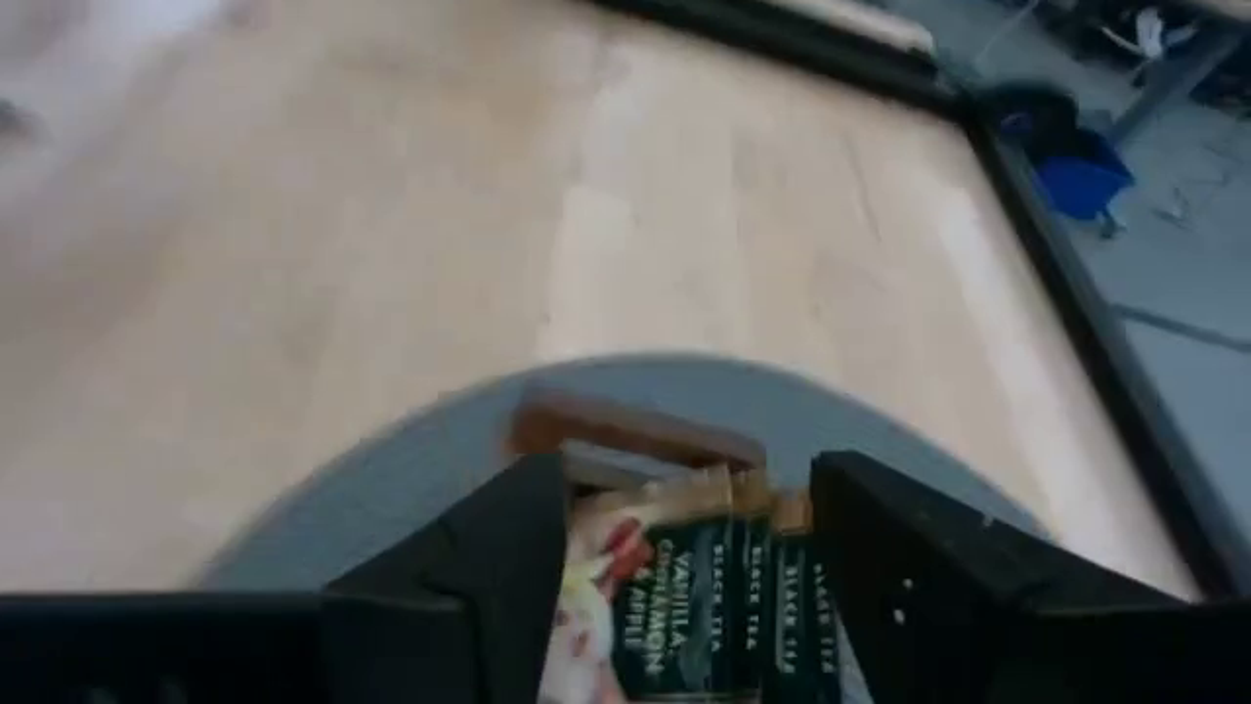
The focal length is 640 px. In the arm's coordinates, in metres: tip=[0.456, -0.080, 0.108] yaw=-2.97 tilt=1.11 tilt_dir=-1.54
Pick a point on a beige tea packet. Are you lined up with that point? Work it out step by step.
Beige tea packet: pixel (673, 585)
Going straight down, the gripper lands at: (600, 597)
Gap right in the image ≈ 0.015 m
Gap up in the image ≈ 0.000 m
Image right, in the arm's axes = (cos(yaw), sin(yaw)) = (cos(-2.97), sin(-2.97)) = (-0.985, -0.171)
Image up, in the arm's axes = (-sin(yaw), cos(yaw)) = (0.171, -0.985)
Move = gap right * image right + gap up * image up = 0.015 * (-0.985, -0.171) + 0.000 * (0.171, -0.985) = (-0.015, -0.003) m
Goal = tip + move = (0.456, -0.080) + (-0.015, -0.003) = (0.441, -0.083) m
Length of the move = sqrt((-0.015)^2 + (-0.003)^2) = 0.015 m
Lined up (within 0.02 m)? 0.015 < 0.02, so yes
